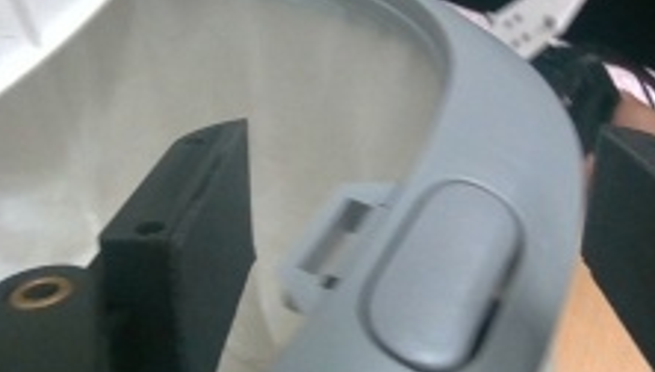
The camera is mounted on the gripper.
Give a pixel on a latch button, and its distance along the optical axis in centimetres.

(444, 276), 11 centimetres

